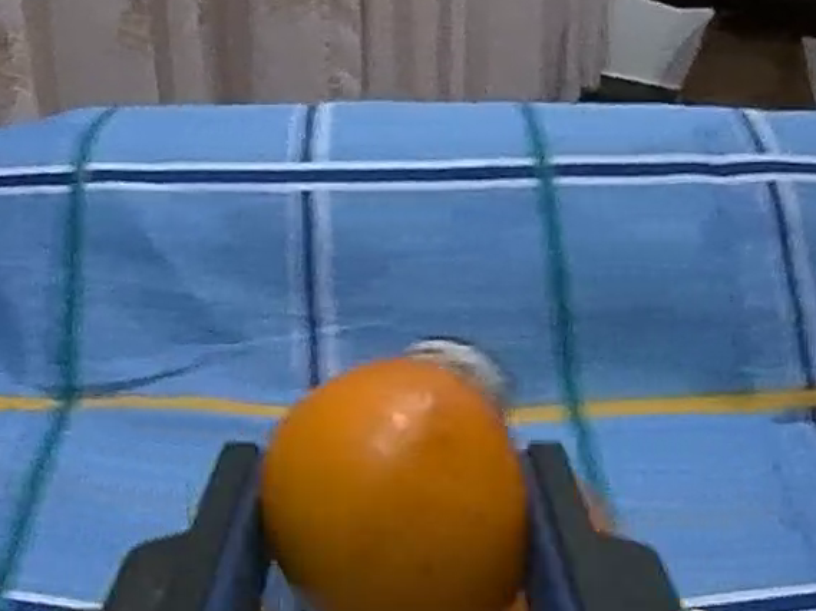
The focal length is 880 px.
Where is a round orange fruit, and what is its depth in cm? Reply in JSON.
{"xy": [396, 494], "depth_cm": 9.6}
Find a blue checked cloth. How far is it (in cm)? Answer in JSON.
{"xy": [60, 306], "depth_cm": 27.1}
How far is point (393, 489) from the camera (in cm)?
9.6
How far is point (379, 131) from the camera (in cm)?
29.7
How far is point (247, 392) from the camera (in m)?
0.259
